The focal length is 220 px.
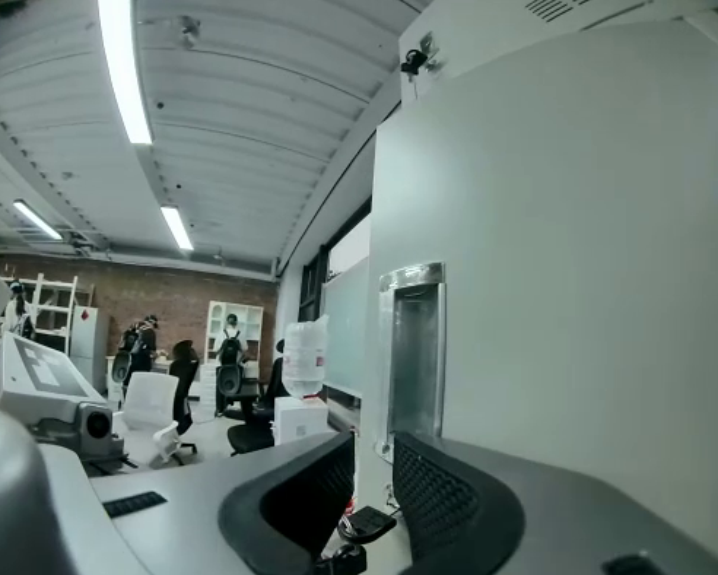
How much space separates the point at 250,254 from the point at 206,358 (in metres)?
2.096

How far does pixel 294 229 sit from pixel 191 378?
7.852ft

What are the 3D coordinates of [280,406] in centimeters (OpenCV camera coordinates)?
(-45.7, 66.0, 111.5)

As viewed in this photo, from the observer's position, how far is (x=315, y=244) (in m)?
3.248

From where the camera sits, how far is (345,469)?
3.18 inches

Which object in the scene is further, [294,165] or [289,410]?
[294,165]

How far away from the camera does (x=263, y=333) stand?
13.189ft

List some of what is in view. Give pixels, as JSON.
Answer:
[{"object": "door", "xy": [616, 282]}]

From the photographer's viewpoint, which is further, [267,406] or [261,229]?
[261,229]

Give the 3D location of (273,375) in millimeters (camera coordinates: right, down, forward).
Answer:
(-790, 781, 1852)

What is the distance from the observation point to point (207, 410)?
9.208 ft

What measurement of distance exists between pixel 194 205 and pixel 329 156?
6.443 feet

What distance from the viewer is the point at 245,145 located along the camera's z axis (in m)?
1.827

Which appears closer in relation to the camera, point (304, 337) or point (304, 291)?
point (304, 337)

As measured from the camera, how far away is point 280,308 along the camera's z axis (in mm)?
3805

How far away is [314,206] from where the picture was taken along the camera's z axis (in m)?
2.548

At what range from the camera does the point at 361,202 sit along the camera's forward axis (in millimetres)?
2274

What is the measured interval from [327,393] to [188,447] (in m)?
1.685
